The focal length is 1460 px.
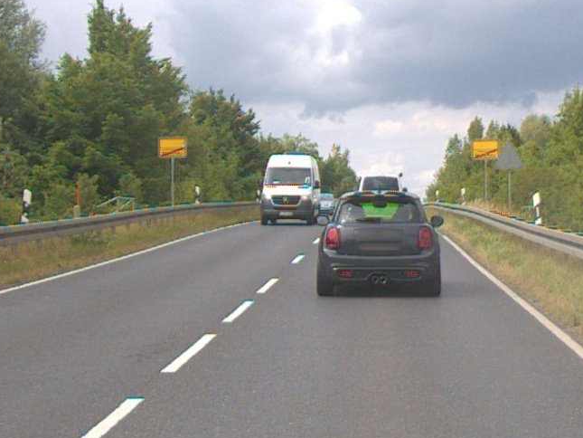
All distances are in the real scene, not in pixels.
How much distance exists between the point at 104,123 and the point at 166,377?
45.2 metres

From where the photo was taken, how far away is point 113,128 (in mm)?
56598

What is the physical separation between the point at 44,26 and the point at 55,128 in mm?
17049

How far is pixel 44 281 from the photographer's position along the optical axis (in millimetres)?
23017

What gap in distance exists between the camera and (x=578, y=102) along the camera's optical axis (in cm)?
5992

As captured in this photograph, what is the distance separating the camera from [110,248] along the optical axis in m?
31.5

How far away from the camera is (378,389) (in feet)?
35.9

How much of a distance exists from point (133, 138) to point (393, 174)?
1044 centimetres

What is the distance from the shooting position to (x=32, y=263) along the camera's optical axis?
1017 inches

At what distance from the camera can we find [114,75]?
58.3 metres

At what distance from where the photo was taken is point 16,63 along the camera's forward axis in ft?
198

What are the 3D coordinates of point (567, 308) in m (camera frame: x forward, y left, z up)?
(17.21, -3.28, -1.01)

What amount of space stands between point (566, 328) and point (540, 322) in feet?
1.56

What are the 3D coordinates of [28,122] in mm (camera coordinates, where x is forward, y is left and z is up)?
(61787, 10888, 3835)

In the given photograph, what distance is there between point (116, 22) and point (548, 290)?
4537 centimetres

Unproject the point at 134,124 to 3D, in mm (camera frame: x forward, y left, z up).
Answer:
(57083, 6056, 3508)

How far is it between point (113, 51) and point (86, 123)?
3117mm

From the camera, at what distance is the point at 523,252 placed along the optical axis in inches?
1106
